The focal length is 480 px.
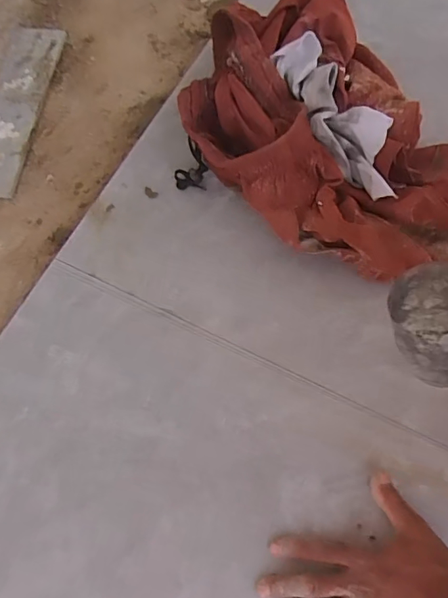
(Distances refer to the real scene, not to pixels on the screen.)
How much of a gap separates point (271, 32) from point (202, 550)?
0.590 m

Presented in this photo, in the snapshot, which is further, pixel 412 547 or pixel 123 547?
pixel 123 547

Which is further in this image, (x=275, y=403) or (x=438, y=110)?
(x=438, y=110)

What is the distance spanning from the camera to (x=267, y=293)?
1.820 feet

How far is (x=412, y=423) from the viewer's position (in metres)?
0.478

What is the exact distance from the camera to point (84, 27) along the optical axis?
0.810 meters

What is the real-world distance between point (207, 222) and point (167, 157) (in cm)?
10.4

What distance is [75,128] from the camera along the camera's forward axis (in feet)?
2.411

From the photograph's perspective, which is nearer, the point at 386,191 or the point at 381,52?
the point at 386,191

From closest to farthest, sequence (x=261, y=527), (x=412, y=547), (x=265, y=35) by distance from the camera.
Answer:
1. (x=412, y=547)
2. (x=261, y=527)
3. (x=265, y=35)

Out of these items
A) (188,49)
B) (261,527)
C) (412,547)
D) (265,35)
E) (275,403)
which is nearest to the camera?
(412,547)

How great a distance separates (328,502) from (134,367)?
24.7 cm

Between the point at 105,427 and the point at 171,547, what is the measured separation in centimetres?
13.8

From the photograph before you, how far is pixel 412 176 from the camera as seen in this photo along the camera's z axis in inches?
21.59

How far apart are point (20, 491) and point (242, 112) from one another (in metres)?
0.468

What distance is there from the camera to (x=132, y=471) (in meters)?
0.485

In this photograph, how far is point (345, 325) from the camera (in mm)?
527

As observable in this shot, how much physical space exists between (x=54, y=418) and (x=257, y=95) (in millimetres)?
415

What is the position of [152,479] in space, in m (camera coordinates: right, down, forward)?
(-0.071, 0.182, 0.480)

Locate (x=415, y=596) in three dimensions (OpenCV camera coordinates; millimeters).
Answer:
(161, 250, 384)

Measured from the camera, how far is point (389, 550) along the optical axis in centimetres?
40.7

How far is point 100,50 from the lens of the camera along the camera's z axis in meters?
0.792

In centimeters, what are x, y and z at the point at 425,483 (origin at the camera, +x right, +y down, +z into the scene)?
(19.6, 18.0, 45.0)
